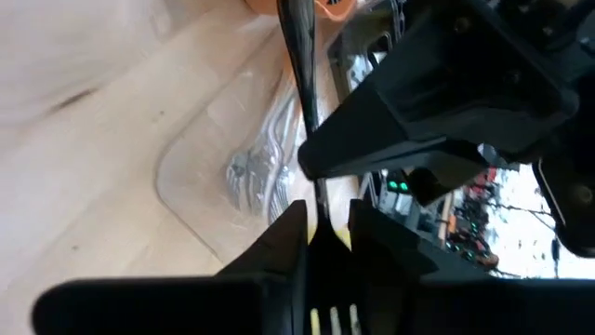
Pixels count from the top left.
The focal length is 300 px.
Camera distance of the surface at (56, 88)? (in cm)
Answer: 15.2 cm
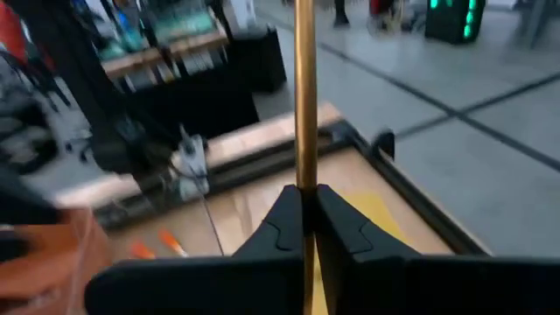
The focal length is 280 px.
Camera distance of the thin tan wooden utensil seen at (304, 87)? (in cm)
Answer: 9.8 cm
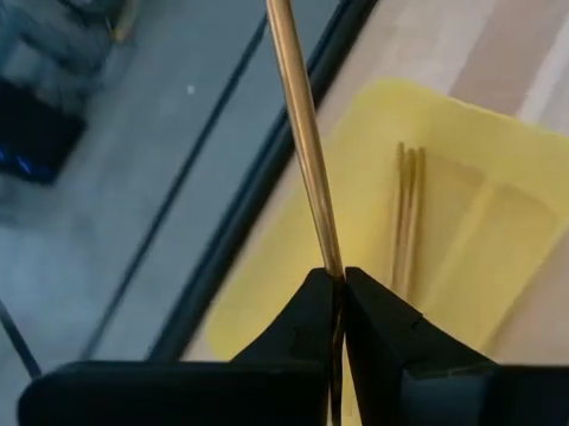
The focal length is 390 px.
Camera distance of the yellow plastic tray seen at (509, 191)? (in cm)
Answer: 22.1 cm
